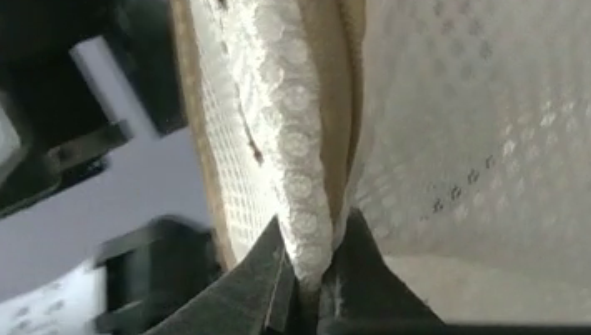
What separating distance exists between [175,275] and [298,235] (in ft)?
1.299

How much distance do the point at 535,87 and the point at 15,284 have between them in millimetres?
770

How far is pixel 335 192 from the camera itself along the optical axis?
0.103 meters

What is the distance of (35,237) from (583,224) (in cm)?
73.4

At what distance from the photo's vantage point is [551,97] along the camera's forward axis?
144 mm

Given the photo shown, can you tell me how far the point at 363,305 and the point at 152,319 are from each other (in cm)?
40.7

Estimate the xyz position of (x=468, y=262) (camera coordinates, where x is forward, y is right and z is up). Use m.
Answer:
(0.162, 0.039, -0.021)

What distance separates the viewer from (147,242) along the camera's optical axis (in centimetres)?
50.0

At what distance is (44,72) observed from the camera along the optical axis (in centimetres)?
29.7

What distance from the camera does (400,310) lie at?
0.087m

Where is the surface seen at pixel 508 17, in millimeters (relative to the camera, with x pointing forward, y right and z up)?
(142, 43, 30)

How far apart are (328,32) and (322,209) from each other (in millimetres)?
25

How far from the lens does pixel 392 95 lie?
5.87 inches

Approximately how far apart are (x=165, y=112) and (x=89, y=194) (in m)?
0.548

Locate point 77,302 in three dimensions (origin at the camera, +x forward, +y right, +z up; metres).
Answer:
(0.494, -0.143, -0.088)

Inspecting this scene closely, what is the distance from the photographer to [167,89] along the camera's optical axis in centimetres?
27.1

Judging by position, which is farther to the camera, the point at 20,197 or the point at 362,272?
the point at 20,197

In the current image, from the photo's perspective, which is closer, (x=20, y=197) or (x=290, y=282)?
(x=290, y=282)

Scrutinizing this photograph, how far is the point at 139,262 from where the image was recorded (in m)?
0.492

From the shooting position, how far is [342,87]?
0.323 feet
